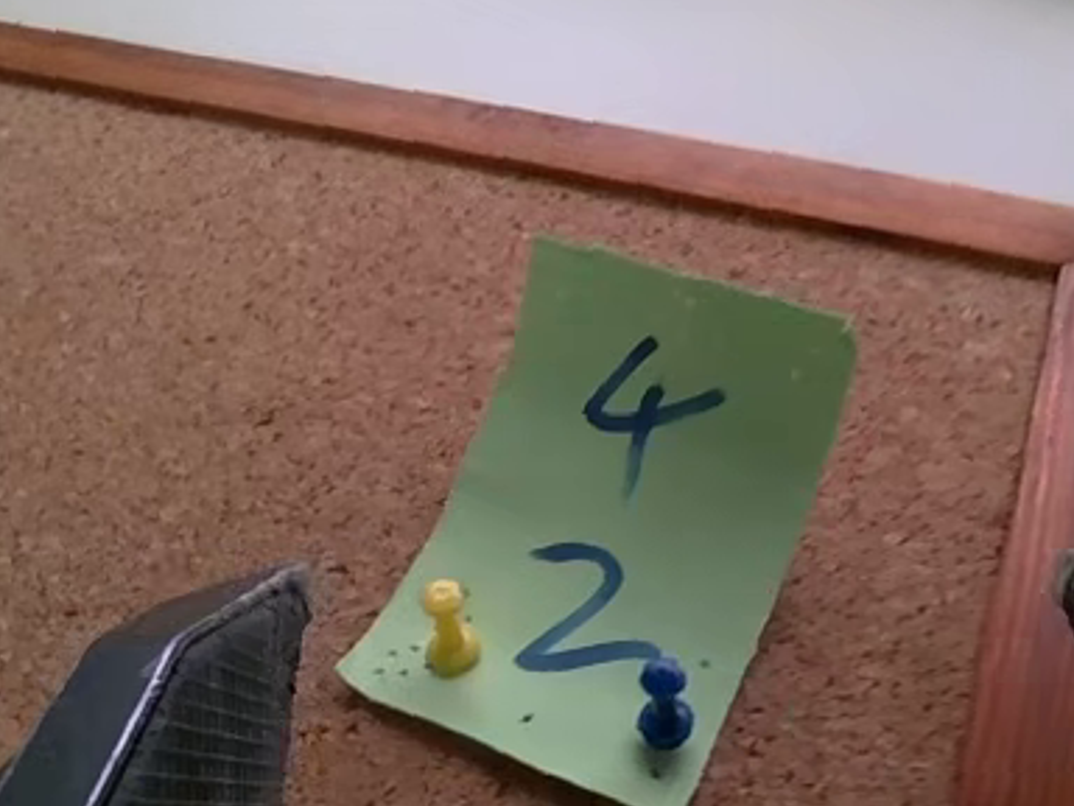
- breadth of the green note at column 644, row 457: 5.1cm
- the green note at column 644, row 457 camera depth: 16.1cm
